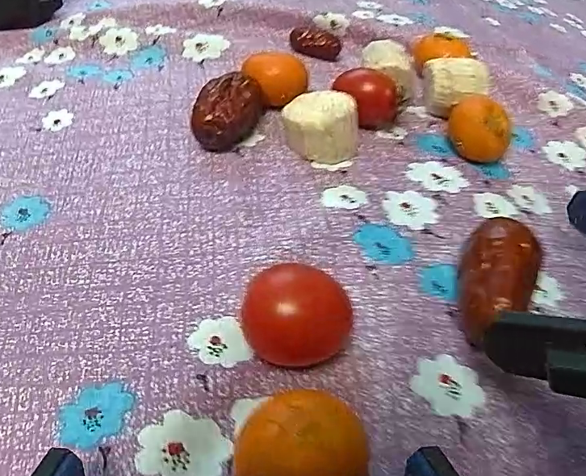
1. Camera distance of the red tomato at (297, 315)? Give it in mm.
133
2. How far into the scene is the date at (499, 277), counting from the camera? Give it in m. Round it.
0.15
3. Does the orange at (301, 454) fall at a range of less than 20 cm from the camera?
Yep
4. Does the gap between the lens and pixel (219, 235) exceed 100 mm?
Yep
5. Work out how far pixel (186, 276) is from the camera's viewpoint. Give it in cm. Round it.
17
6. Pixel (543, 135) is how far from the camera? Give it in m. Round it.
0.26
